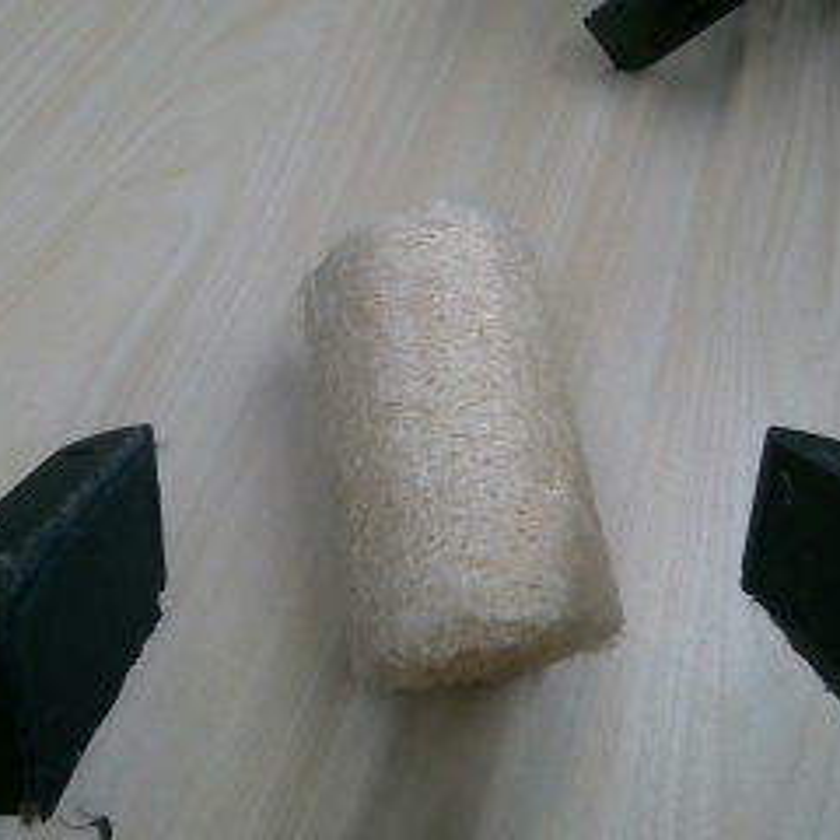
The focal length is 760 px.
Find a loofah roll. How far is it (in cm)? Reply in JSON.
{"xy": [463, 495], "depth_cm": 11.9}
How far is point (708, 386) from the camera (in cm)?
18.6
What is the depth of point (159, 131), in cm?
21.4
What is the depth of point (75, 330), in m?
0.183
